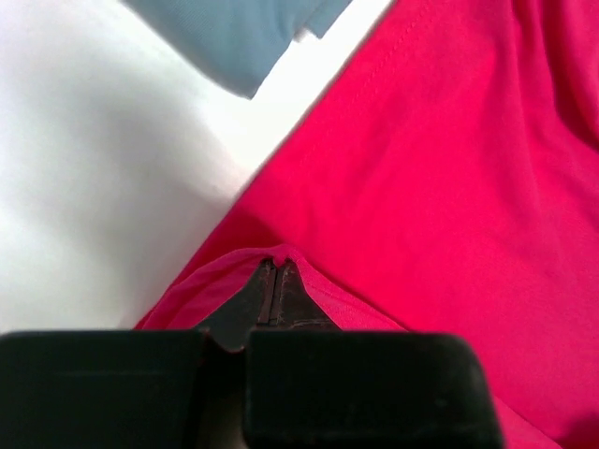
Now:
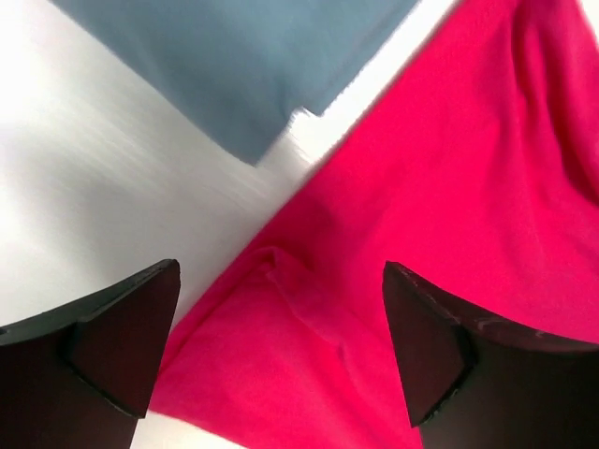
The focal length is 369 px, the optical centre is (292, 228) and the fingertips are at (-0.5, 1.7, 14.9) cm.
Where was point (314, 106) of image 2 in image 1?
[316, 23]
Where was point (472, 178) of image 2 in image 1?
[469, 112]
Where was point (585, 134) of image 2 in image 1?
[579, 61]
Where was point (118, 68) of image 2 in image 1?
out of view
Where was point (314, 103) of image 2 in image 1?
[315, 18]
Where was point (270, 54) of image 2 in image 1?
out of view
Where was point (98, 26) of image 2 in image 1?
out of view
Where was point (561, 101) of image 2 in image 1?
[556, 25]
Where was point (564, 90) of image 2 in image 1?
[560, 13]
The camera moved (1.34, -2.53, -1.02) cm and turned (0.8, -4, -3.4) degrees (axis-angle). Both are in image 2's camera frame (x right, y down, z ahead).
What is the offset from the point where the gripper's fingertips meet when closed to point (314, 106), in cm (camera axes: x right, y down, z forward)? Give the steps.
Match in image 1: (316, 23)
Lens distortion: small
Corrected for the turn = (316, 23) rotated by (-0.8, 4, 3.4) degrees = (354, 31)
Shift in y = 31 − 106 = -75 px
Pixels from centre = 31 − 228 = -197 px
Depth = (focal length × move down − pixels from centre × move ahead) / shift = (369 × (-2.53) − (-197) × (-1.02)) / (-75) = (-933.57 − 200.94) / (-75) = -1134.51 / (-75) = 15.1 cm
Right of the camera = (x − centre x) × depth / focal length = (314 − 292) × 15.1 / 369 = 0.9 cm
Down from the camera = (y − centre y) × depth / focal length = (106 − 228) × 15.1 / 369 = -5.0 cm
Offset = (right, down, depth) − fingertips = (0.9, -5.0, 15.1) − (-0.5, 1.7, 14.9) = (1.4, -6.7, 0.2) cm
Is that point where the fingertips would close? no
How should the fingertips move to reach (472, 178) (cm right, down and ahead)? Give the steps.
Match in image 1: (469, 112)
Lens distortion: small
Corrected for the turn = (469, 112) rotated by (-0.8, 4, 3.4) degrees = (508, 125)
Shift in y = 125 − 178 = -53 px
Pixels from centre = 125 − 228 = -103 px
Depth = (focal length × move down − pixels from centre × move ahead) / shift = (369 × (-2.53) − (-103) × (-1.02)) / (-53) = (-933.57 − 105.06) / (-53) = -1038.63 / (-53) = 19.6 cm
Right of the camera = (x − centre x) × depth / focal length = (472 − 292) × 19.6 / 369 = 9.6 cm
Down from the camera = (y − centre y) × depth / focal length = (178 − 228) × 19.6 / 369 = -2.7 cm
Offset = (right, down, depth) − fingertips = (9.6, -2.7, 19.6) − (-0.5, 1.7, 14.9) = (10.1, -4.4, 4.7) cm
Is that point where the fingertips would close? no
